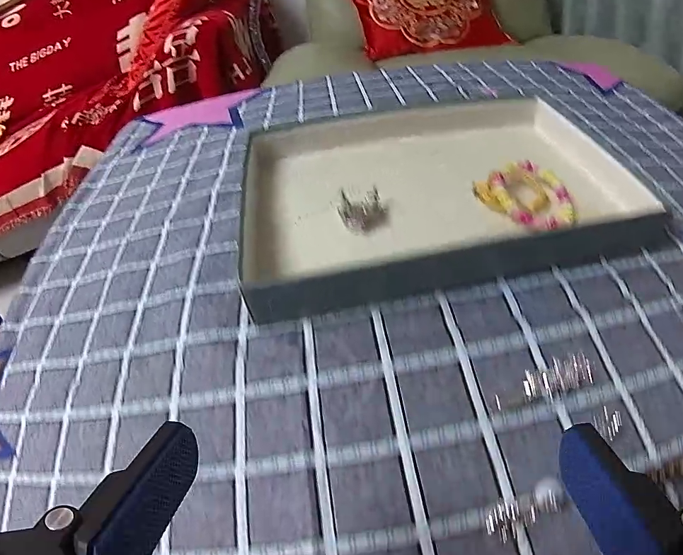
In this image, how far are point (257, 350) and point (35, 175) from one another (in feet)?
3.732

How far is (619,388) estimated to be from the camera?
0.619 ft

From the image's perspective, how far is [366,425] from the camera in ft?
0.656

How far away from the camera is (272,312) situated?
244 millimetres

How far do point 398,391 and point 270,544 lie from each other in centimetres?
9.7

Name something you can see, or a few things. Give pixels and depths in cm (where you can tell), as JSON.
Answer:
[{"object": "red-covered sofa", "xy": [55, 50], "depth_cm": 124.6}, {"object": "shallow dark-rimmed tray", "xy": [260, 213]}]

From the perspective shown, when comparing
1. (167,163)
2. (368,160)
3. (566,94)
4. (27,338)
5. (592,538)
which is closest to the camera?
(592,538)

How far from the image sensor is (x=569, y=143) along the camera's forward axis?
0.355 m

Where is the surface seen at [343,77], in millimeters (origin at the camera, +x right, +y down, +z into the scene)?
(-1, -287, 582)

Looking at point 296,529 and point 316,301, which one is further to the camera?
point 316,301

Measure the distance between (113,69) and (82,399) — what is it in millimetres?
1519

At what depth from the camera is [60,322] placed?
282 millimetres

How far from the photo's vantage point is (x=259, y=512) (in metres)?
0.173

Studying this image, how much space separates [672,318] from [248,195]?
0.302 metres

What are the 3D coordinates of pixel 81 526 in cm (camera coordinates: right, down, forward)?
(-5.1, 4.6, 6.2)

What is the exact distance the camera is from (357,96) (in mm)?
510

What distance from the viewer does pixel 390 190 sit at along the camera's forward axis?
338mm

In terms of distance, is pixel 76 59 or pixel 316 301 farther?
pixel 76 59
